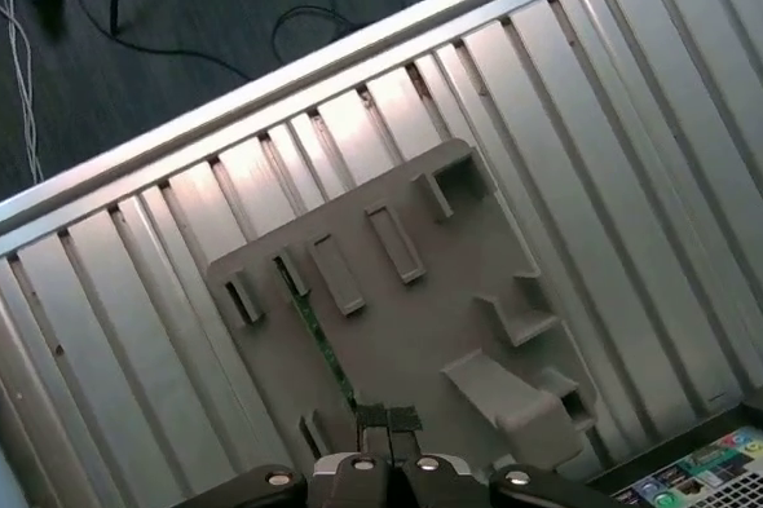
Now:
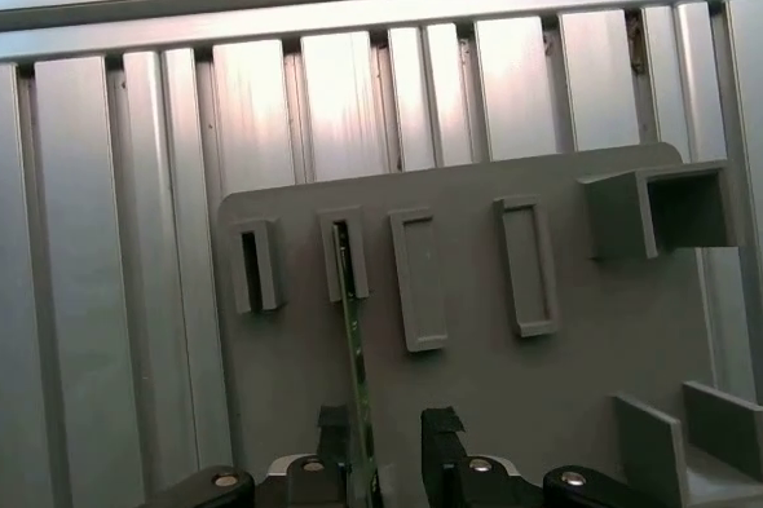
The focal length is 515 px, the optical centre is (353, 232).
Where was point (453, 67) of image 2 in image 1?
[313, 139]
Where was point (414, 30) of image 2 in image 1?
[283, 125]
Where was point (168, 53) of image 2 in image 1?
[143, 193]
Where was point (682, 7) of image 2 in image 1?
[438, 51]
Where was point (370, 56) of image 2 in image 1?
[262, 149]
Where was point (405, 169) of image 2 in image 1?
[307, 210]
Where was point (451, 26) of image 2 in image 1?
[304, 114]
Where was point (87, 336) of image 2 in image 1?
[158, 375]
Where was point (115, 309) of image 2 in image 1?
[169, 353]
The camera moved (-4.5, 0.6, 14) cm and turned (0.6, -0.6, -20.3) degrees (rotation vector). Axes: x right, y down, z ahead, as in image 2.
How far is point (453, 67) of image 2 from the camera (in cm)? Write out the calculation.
Same point in image 1: (313, 139)
Lens distortion: small
Corrected for the turn = (313, 139) rotated by (-0.6, 0.6, 20.3) degrees = (352, 137)
Shift in x = 352 - 453 = -101 px
Pixels from centre = 352 - 353 = -1 px
Depth = (focal length * move right - pixels from centre * move ahead) / shift = (515 * (-4.5) - (-1) * 14) / (-101) = (-2317.5 - (-14)) / (-101) = -2303.5 / (-101) = 22.8 cm
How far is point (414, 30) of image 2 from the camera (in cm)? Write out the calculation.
Same point in image 1: (283, 125)
Lens distortion: small
Corrected for the turn = (283, 125) rotated by (-0.6, 0.6, 20.3) degrees = (329, 114)
Shift in x = 329 - 414 = -85 px
Pixels from centre = 329 - 353 = -24 px
Depth = (focal length * move right - pixels from centre * move ahead) / shift = (515 * (-4.5) - (-24) * 14) / (-85) = (-2317.5 - (-336)) / (-85) = -1981.5 / (-85) = 23.3 cm
